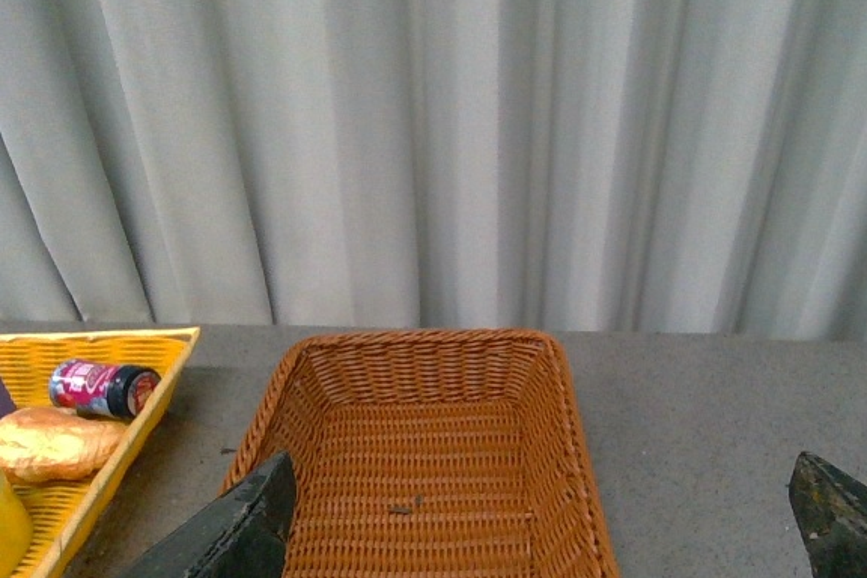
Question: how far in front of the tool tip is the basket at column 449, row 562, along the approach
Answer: About 20 centimetres, forward only.

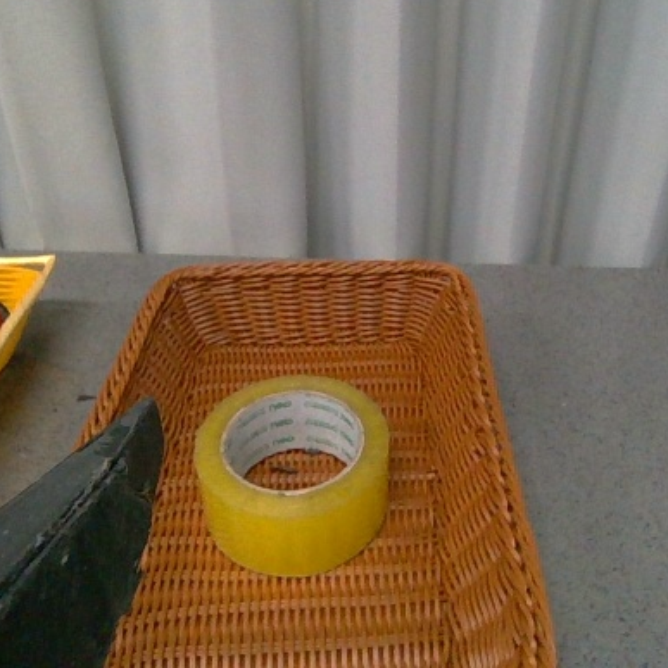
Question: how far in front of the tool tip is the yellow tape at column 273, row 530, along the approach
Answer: About 16 centimetres, forward only.

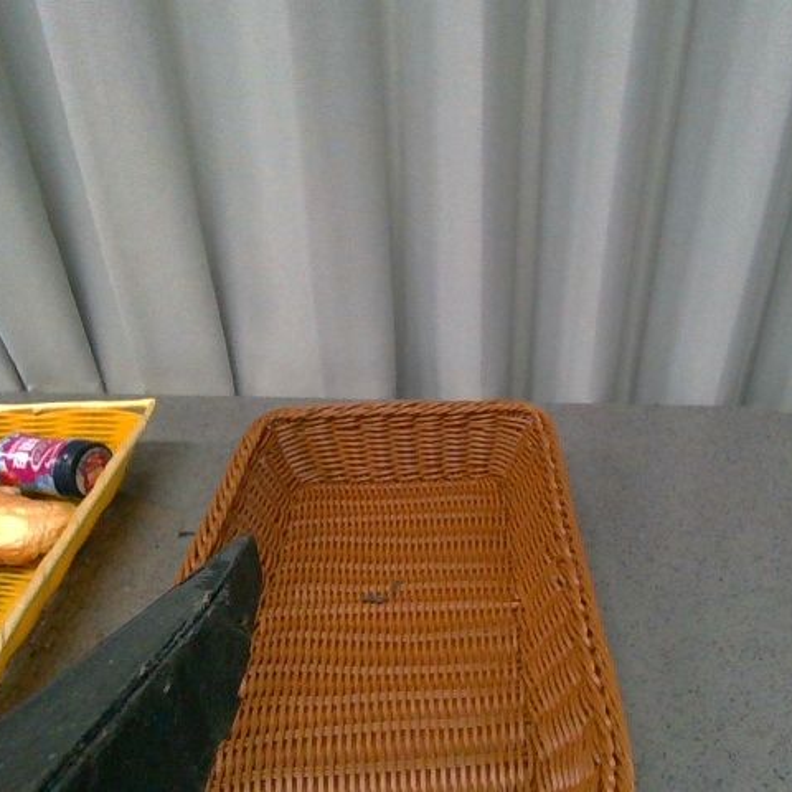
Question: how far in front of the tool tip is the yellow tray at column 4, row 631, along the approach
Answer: About 18 centimetres, forward only.

